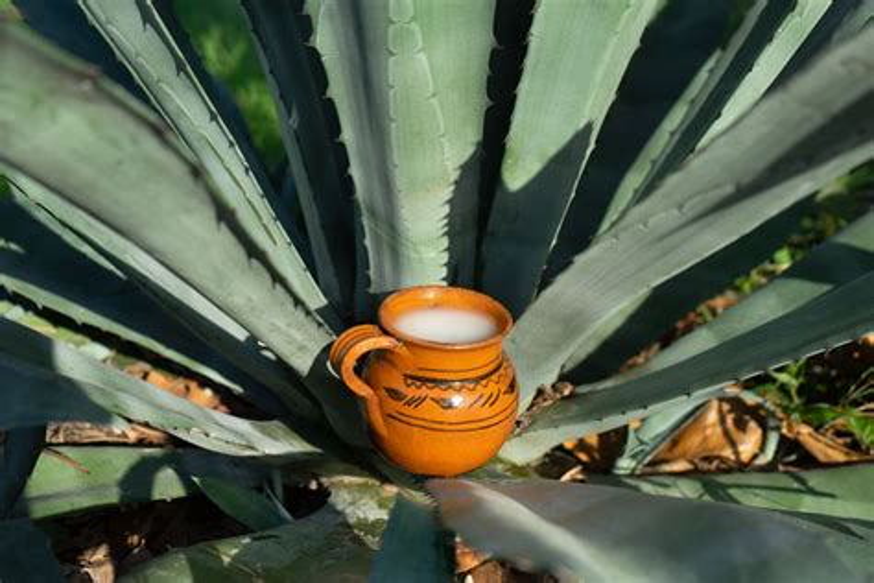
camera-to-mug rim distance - 993 mm
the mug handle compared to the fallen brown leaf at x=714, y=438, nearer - the mug handle
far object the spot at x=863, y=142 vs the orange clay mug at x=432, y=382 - the orange clay mug at x=432, y=382
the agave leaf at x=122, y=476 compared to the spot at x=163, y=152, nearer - the spot at x=163, y=152
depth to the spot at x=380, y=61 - 948 mm
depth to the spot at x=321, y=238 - 1133 mm
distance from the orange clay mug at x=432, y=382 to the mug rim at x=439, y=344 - 31 mm
